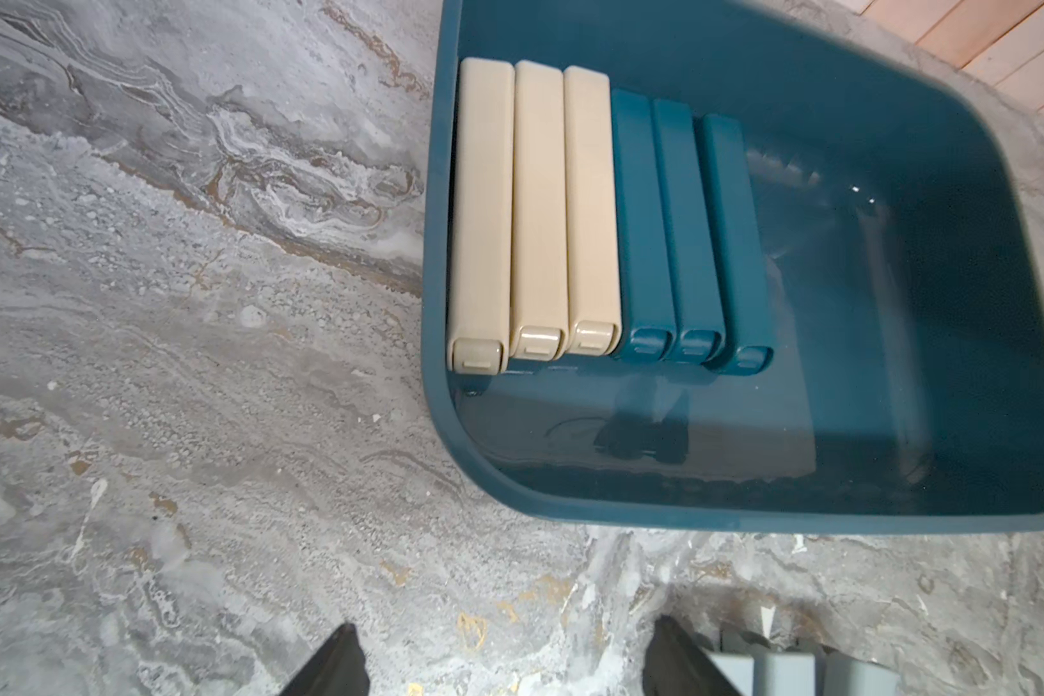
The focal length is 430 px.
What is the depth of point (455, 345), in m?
0.182
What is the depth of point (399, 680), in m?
0.182
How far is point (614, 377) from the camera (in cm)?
23.5
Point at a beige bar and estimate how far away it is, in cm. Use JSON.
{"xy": [476, 353], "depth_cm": 18.6}
